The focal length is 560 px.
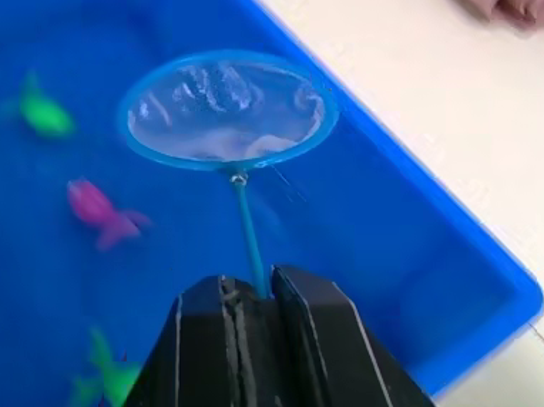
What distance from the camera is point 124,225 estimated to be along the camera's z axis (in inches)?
9.47

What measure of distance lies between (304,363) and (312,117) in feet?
0.474

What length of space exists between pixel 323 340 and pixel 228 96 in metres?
0.157

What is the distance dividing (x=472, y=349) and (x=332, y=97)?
0.099 metres

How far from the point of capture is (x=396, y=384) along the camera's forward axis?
6.4 cm

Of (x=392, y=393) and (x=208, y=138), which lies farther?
(x=208, y=138)

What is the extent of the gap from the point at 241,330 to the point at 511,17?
1.598 ft

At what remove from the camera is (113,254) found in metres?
0.232

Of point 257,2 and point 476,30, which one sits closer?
point 257,2

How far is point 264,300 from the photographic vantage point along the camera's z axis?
78 mm

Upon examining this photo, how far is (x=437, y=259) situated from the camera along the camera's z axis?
0.737 ft

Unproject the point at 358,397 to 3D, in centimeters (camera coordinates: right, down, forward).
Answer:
(0.9, 2.1, 6.1)

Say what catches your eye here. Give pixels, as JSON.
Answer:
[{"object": "net", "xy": [228, 111]}]

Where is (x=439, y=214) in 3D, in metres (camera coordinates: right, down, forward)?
(0.063, 0.004, 0.219)

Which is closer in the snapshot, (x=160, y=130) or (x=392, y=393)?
(x=392, y=393)

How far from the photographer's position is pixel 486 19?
47.2cm

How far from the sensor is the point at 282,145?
0.633ft

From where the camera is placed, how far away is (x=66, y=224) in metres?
0.235
